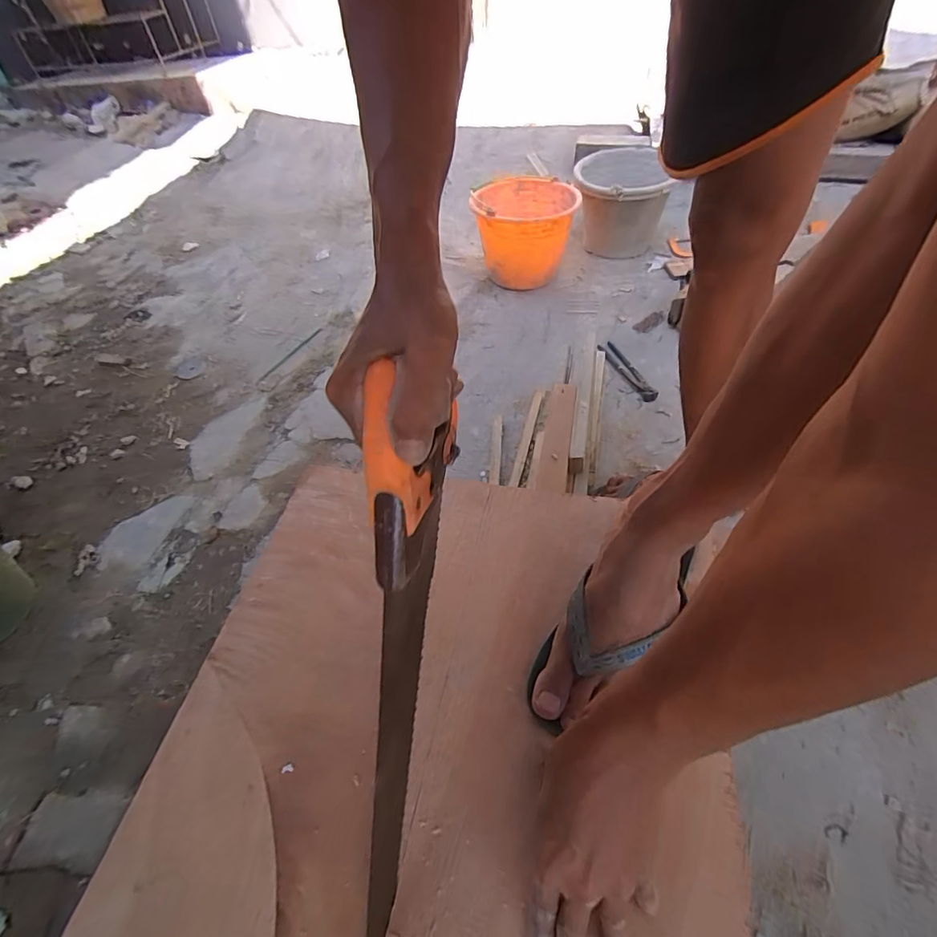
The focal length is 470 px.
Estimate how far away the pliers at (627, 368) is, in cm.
110.1
